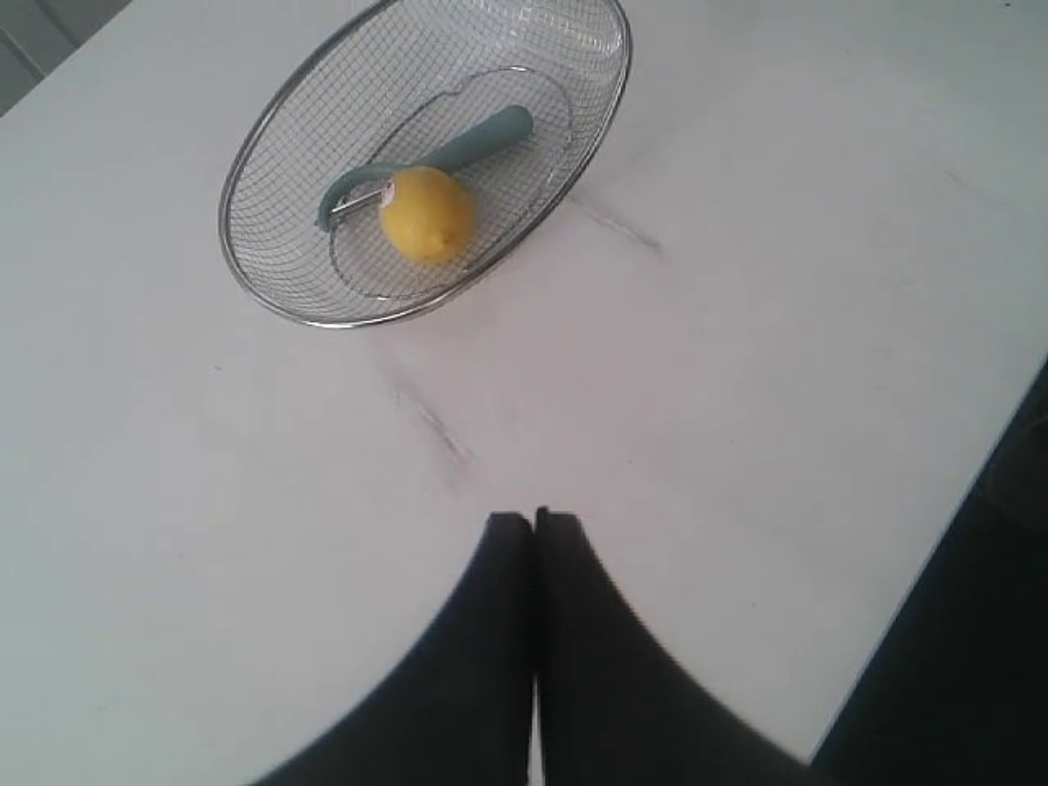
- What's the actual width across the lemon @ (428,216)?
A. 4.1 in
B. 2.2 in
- B
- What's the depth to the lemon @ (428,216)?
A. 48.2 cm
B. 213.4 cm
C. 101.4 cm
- A
